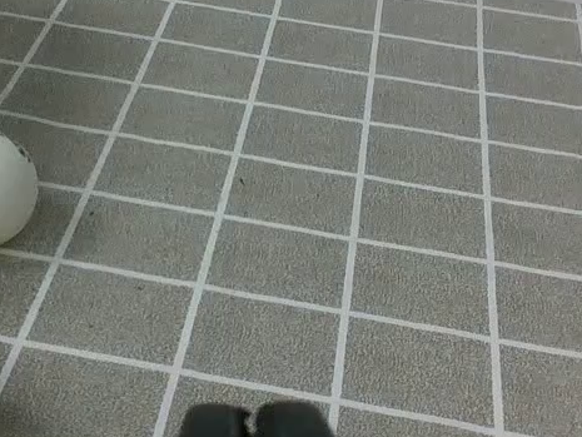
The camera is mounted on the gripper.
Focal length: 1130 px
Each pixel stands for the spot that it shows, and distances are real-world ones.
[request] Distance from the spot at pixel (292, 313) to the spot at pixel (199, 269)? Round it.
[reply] roughly 4 cm
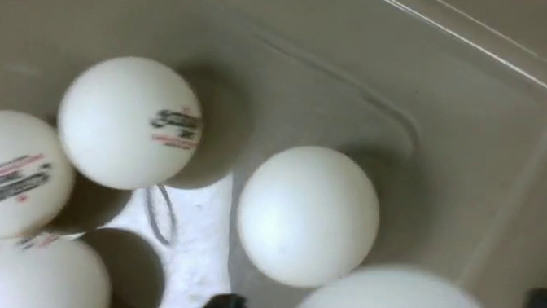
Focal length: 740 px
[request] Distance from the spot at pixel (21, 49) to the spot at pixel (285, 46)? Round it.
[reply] roughly 10 cm
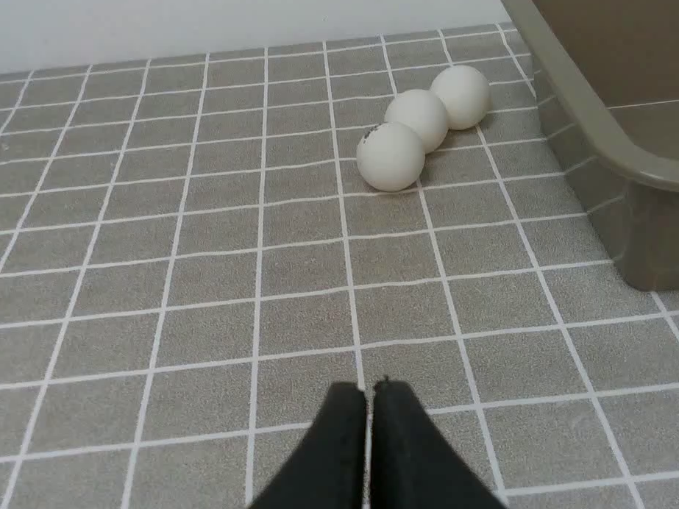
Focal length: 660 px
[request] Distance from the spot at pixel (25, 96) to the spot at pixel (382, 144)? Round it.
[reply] roughly 29 cm
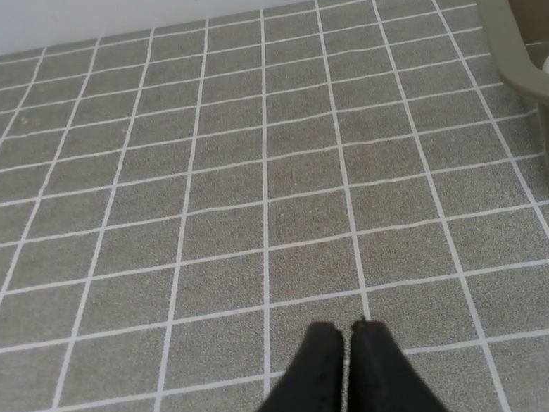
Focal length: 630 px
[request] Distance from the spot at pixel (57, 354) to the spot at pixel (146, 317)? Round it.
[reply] roughly 4 cm
